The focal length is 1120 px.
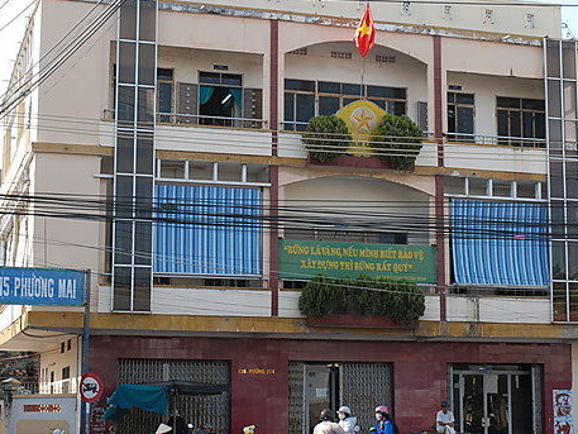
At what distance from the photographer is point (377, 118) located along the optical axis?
103ft

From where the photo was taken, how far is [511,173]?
3278 centimetres

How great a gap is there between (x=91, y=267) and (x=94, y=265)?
0.09 meters

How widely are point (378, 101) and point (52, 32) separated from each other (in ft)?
31.9

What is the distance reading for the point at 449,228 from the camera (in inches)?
1229

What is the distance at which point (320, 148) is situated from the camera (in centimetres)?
3065

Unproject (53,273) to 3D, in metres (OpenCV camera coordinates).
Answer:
(-5.66, 1.37, 27.17)

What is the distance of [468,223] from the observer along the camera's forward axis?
32.3 meters

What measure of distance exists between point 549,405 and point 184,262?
11.6m

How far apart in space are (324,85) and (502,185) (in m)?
6.07

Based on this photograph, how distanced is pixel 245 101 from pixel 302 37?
2508 mm

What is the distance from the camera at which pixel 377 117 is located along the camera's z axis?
31516 mm

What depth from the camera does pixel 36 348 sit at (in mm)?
35990

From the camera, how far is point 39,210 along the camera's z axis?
2881 centimetres

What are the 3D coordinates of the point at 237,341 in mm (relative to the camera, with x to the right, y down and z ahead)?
(-1399, 3347, 30363)

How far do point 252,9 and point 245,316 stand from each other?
8.48m

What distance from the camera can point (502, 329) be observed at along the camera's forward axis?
31.9 m

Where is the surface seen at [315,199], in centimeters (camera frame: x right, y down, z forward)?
(75, -50, 3176)
